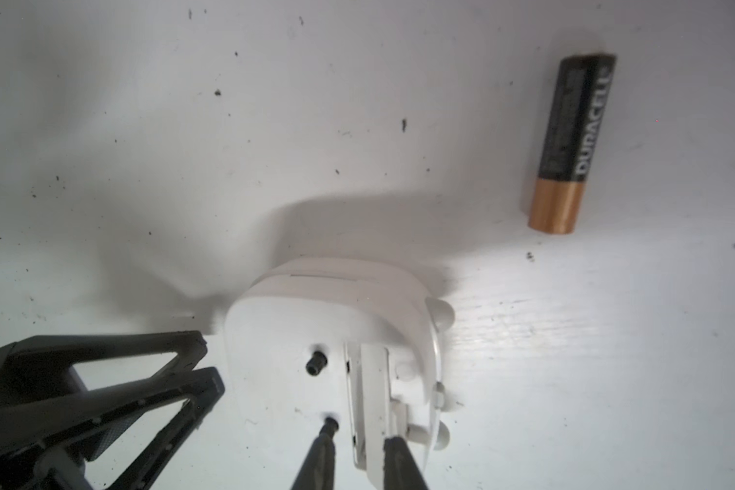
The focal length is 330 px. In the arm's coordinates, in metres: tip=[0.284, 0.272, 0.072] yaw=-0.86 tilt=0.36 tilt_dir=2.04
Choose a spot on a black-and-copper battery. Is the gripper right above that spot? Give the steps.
Black-and-copper battery: pixel (584, 78)
Going straight down, the gripper lands at: (380, 388)
Offset right in the image: about 0.048 m
Offset up in the image: about 0.094 m
Image right, in the arm's axes = (cos(yaw), sin(yaw)) = (cos(-0.86), sin(-0.86)) = (0.652, -0.758)
Image up, in the arm's axes = (-sin(yaw), cos(yaw)) = (0.758, 0.652)
Move = offset right * image right + offset up * image up = 0.048 * (0.652, -0.758) + 0.094 * (0.758, 0.652) = (0.103, 0.025) m
Goal = tip + move = (0.284, 0.272) + (0.103, 0.025) = (0.387, 0.297) m
Length of the move = sqrt(0.103^2 + 0.025^2) = 0.106 m
Lined up (within 0.02 m)? 0.106 >= 0.02, so no
